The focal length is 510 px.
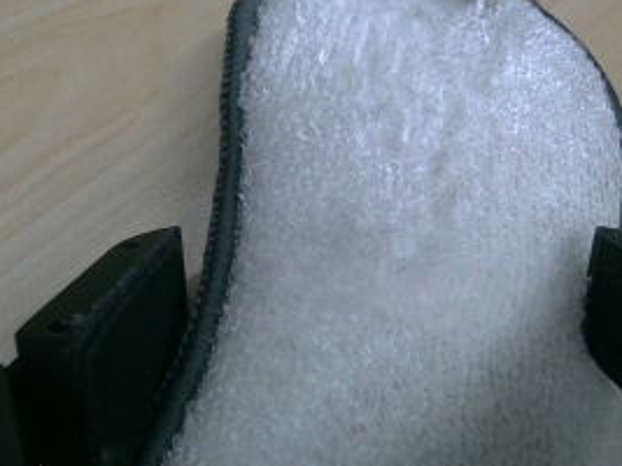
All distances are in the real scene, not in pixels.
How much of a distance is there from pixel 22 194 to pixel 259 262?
0.06 metres

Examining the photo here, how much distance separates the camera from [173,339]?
85 mm

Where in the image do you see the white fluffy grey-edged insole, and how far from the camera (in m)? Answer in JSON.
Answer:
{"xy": [418, 245], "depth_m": 0.090}

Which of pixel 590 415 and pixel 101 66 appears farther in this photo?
pixel 101 66

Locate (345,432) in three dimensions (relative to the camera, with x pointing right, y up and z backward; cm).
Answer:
(0.5, -3.0, -7.8)

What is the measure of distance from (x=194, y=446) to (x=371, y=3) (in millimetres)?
95

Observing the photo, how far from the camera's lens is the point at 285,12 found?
0.11 meters

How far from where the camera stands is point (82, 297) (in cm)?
6.9

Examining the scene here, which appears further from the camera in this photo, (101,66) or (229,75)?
(101,66)

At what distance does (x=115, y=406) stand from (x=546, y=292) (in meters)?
0.07

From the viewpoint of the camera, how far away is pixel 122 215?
0.11 m

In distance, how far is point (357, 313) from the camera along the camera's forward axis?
0.09m

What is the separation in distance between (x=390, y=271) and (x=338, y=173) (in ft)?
0.07

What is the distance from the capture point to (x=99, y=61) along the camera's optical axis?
12.6 centimetres

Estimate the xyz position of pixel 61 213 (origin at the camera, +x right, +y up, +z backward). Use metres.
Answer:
(-0.054, 0.004, -0.113)

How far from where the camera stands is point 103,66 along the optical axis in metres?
0.13

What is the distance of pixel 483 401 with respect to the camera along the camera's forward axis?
3.23 inches

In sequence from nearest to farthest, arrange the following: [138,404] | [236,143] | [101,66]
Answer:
[138,404]
[236,143]
[101,66]
